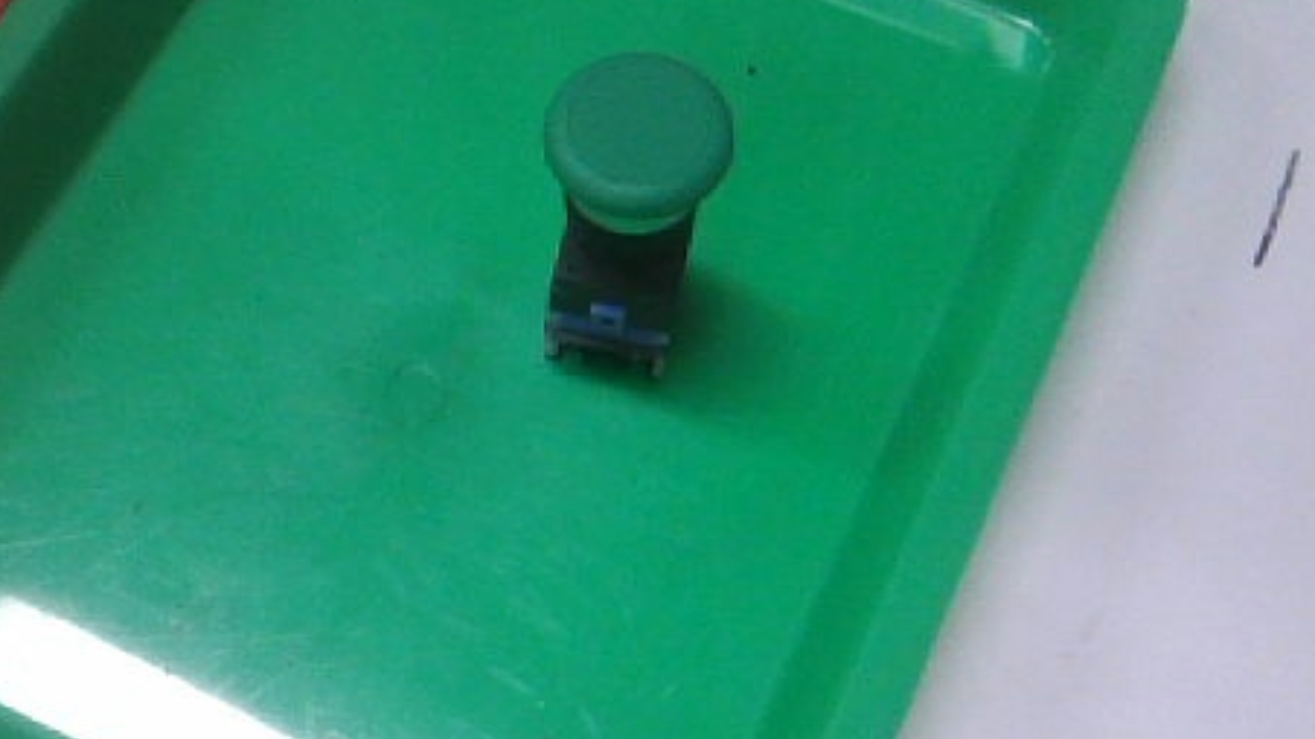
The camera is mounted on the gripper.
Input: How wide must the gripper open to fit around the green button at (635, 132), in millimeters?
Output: About 37 mm, judging by the image.
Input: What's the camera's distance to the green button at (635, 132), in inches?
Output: It's roughly 11.3 in from the lens.
